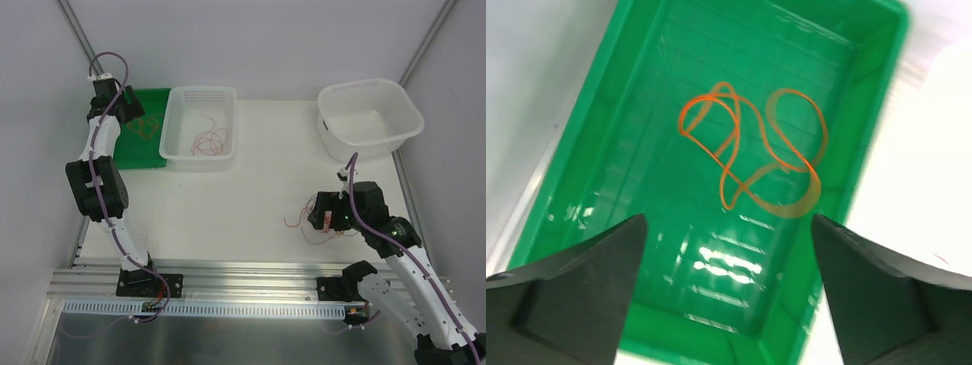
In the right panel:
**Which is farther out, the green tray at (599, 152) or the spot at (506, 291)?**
It's the green tray at (599, 152).

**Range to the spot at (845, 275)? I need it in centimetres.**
Looks like 10.6 centimetres.

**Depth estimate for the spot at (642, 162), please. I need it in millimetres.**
304 millimetres, roughly.

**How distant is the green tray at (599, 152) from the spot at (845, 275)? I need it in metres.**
That's roughly 0.249 metres.

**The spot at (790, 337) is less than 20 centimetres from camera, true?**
No.

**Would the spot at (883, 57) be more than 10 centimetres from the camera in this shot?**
Yes.

